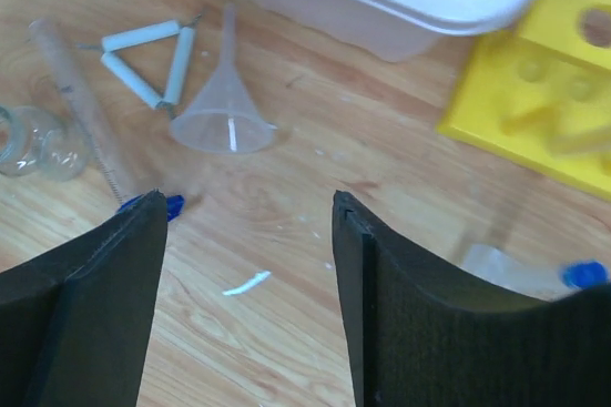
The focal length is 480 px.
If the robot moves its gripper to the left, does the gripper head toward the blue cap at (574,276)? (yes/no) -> No
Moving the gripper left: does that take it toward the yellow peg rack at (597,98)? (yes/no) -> No
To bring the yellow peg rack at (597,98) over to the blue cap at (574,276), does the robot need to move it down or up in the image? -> down
